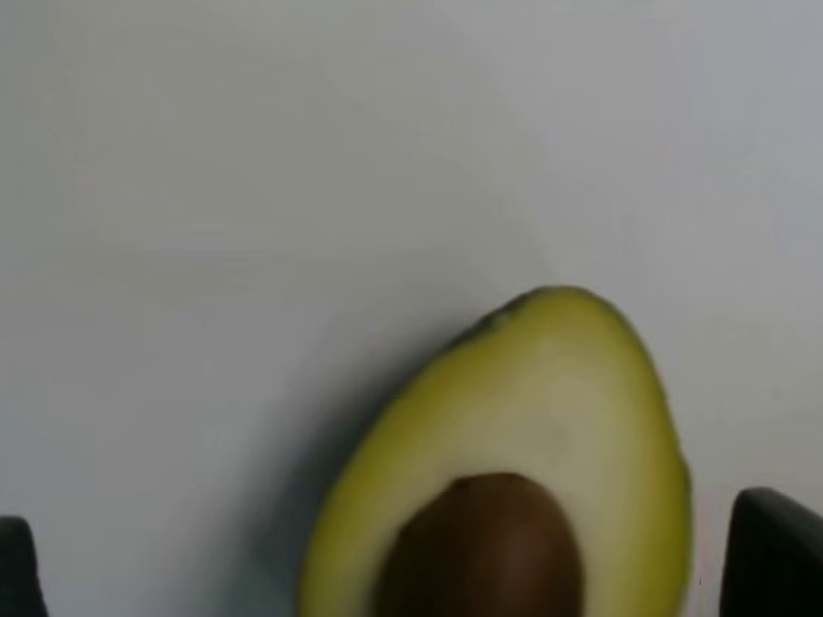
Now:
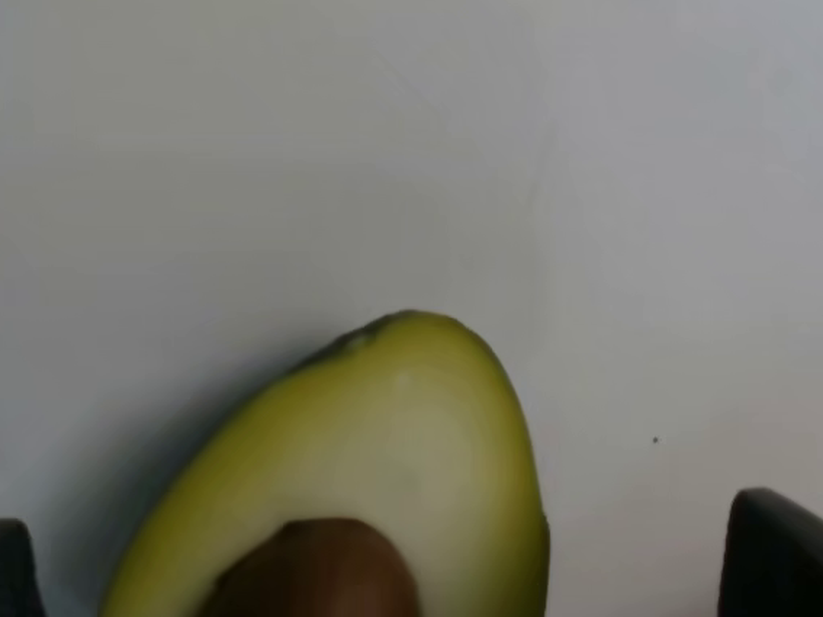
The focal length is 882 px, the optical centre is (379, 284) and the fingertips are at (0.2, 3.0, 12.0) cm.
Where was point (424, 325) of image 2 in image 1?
[559, 299]
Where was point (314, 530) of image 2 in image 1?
[480, 484]
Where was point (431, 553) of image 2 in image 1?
[584, 499]
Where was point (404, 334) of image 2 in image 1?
[542, 308]
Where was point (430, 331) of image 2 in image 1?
[565, 303]
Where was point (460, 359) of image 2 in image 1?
[595, 325]
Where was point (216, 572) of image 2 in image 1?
[398, 525]
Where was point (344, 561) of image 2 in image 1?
[509, 508]
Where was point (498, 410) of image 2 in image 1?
[634, 369]
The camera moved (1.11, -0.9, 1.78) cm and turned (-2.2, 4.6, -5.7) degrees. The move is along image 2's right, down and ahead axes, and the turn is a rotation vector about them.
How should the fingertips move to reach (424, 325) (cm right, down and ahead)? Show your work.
Match in image 1: (559, 299)
Lens distortion: small
Without the rotation = (559, 299) rotated by (2.2, -4.6, 5.7) degrees = (486, 279)
Shift in x = 486 − 424 = 62 px
Pixels from centre = 486 − 379 = 107 px
Depth = (focal length × move right − pixels from centre × move ahead) / shift = (882 × 1.11 − 107 × 1.78) / 62 = (979.02 − 190.46) / 62 = 788.56 / 62 = 12.7 cm
Right of the camera = (x − centre x) × depth / focal length = (424 − 379) × 12.7 / 882 = 0.6 cm
Down from the camera = (y − centre y) × depth / focal length = (325 − 284) × 12.7 / 882 = 0.6 cm
Offset = (right, down, depth) − fingertips = (0.6, 0.6, 12.7) − (0.2, 3.0, 12.0) = (0.4, -2.4, 0.7) cm
Is that point where the fingertips would close? no
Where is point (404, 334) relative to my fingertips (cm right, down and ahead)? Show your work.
Match in image 1: (542, 308)
Lens distortion: small
Without the rotation = (542, 308) rotated by (2.2, -4.6, 5.7) degrees = (468, 286)
Shift in x = 468 − 404 = 64 px
Pixels from centre = 468 − 379 = 89 px
Depth = (focal length × move right − pixels from centre × move ahead) / shift = (882 × 1.11 − 89 × 1.78) / 64 = (979.02 − 158.42) / 64 = 820.6 / 64 = 12.8 cm
Right of the camera = (x − centre x) × depth / focal length = (404 − 379) × 12.8 / 882 = 0.4 cm
Down from the camera = (y − centre y) × depth / focal length = (334 − 284) × 12.8 / 882 = 0.7 cm
Offset = (right, down, depth) − fingertips = (0.4, 0.7, 12.8) − (0.2, 3.0, 12.0) = (0.2, -2.3, 0.8) cm
Is that point where the fingertips would close? no
